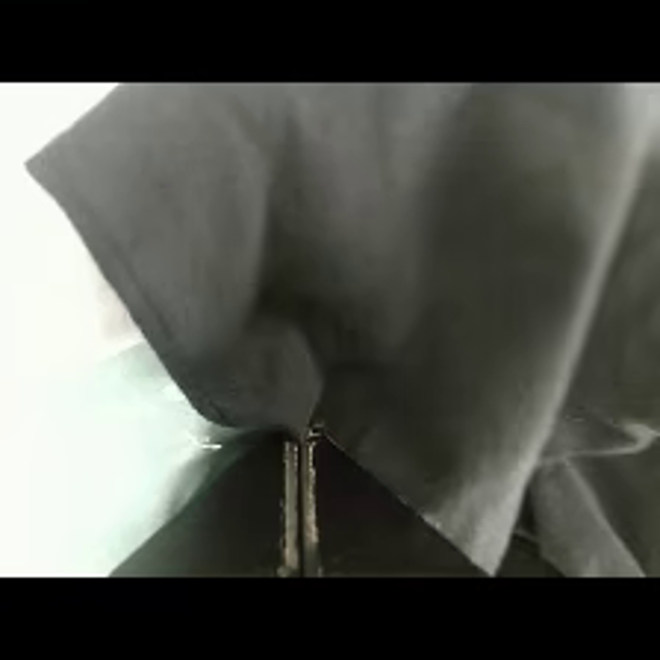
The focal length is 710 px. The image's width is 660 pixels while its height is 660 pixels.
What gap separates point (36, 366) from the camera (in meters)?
0.143

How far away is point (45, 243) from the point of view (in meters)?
0.134

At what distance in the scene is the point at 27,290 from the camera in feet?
0.444

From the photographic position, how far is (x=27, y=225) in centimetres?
13.0

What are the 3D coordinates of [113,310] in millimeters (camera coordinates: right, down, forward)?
(-41, -6, 149)

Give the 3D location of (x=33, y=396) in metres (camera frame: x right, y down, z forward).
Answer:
(-0.056, 0.011, 0.145)

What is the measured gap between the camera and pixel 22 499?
155 millimetres

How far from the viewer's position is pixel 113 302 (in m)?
0.148

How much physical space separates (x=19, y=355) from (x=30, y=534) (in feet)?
0.150

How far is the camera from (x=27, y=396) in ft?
0.474

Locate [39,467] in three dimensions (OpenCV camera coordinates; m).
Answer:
(-0.058, 0.027, 0.153)

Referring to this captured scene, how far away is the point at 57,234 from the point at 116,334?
0.026 metres

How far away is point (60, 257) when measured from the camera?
137mm

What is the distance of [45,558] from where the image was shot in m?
0.164
